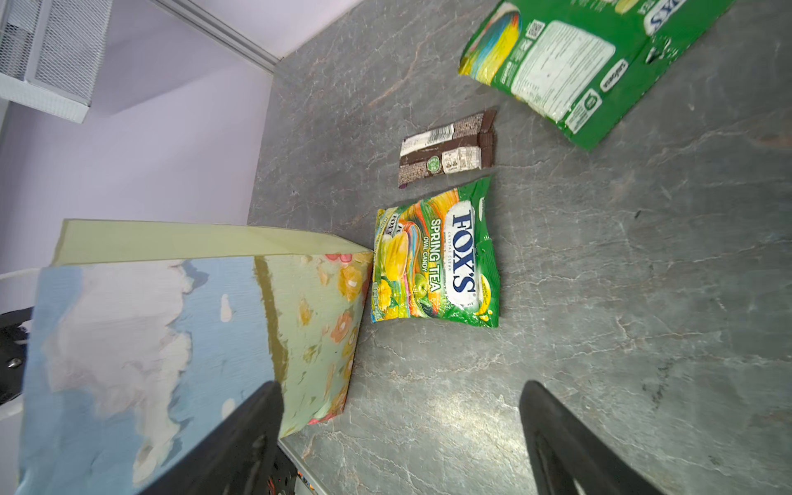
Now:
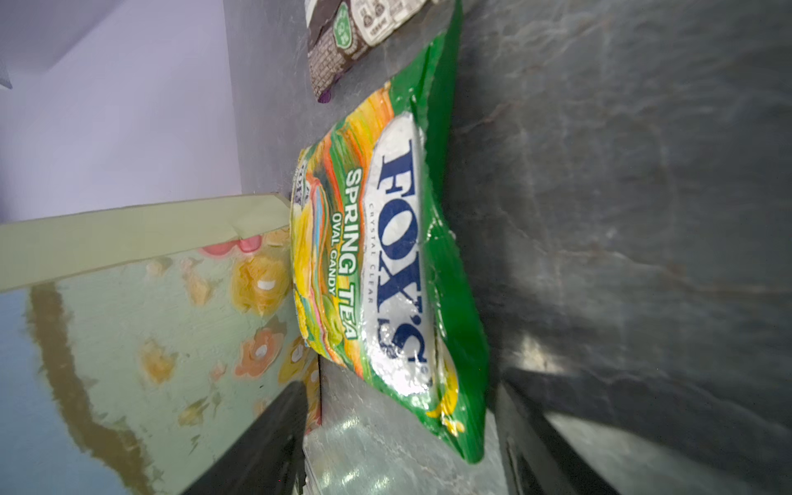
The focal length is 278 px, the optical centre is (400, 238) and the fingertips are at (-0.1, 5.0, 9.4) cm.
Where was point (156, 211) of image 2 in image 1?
[294, 230]
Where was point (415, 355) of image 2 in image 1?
[470, 289]
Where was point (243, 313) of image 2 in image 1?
[341, 297]
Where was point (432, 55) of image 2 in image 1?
[480, 185]
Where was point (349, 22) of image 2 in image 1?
[438, 163]
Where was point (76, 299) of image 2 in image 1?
[273, 267]
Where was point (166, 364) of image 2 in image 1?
[308, 315]
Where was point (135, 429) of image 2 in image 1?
[289, 350]
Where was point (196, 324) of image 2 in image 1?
[322, 296]
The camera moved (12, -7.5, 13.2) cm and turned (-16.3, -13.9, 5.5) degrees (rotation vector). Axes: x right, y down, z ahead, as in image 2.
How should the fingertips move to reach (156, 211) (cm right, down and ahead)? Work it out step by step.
Same point in image 1: (294, 230)
Lens distortion: small
Without the rotation = (294, 230) rotated by (16.3, 13.9, -5.5) degrees = (359, 158)
Disparity in x = 359 - 156 = 203 px
Pixels from centre = 359 - 400 = -41 px
Depth = (focal length * move right - pixels from centre * move ahead) / disparity = (278 * 12 - (-41) * 13.2) / 203 = (3336 - (-541.2)) / 203 = 3877.2 / 203 = 19.1 cm
Right of the camera ~ -16.8 cm
Down from the camera ~ -1.7 cm
Offset = (right, down, depth) - fingertips = (-16.8, -1.7, 19.1) - (-0.1, 5.0, 9.4) = (-16.7, -6.7, 9.7) cm
Between the fingers? no
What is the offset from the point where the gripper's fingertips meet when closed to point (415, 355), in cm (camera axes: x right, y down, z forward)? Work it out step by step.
Same point in image 1: (470, 289)
Lens distortion: small
Without the rotation = (470, 289) rotated by (16.3, 13.9, -5.5) degrees = (549, 199)
Disparity in y = 199 - 355 = -156 px
Pixels from centre = 199 - 238 = -39 px
Depth = (focal length * move down - pixels from centre * move ahead) / disparity = (278 * (-7.5) - (-39) * 13.2) / (-156) = (-2085 - (-514.8)) / (-156) = -1570.2 / (-156) = 10.1 cm
Right of the camera ~ 0.6 cm
Down from the camera ~ 3.9 cm
Offset = (right, down, depth) - fingertips = (0.6, 3.9, 10.1) - (-0.1, 5.0, 9.4) = (0.7, -1.1, 0.7) cm
Between the fingers? maybe
